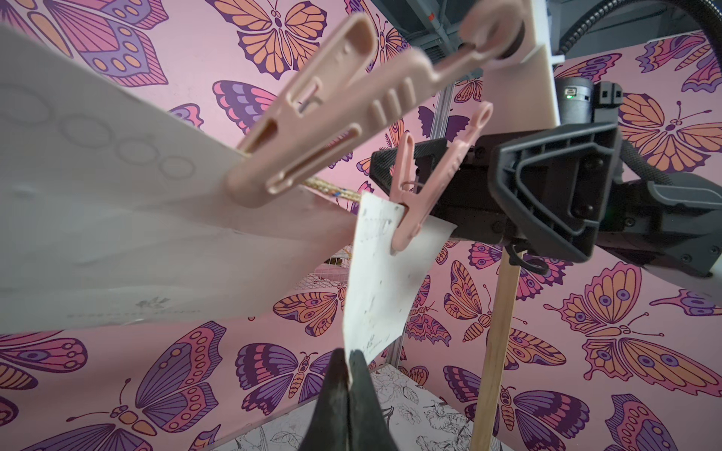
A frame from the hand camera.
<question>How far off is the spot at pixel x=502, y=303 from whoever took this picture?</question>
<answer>Approximately 40.4 centimeters</answer>
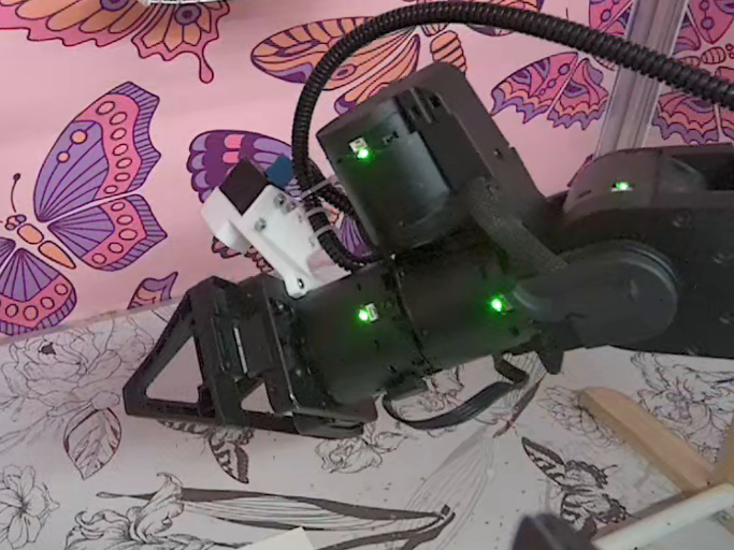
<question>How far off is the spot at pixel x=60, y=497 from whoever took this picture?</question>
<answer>Approximately 50.9 centimeters</answer>
